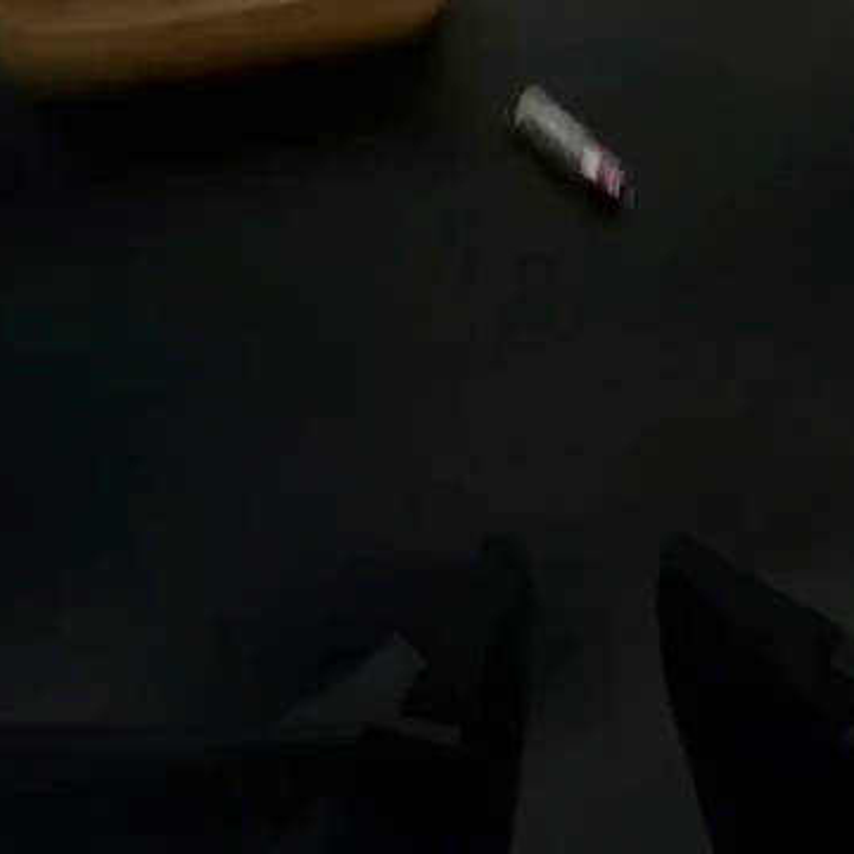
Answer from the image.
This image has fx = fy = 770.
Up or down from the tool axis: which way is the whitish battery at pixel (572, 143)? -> Up.
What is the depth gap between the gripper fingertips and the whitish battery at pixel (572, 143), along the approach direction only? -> 15.7cm.
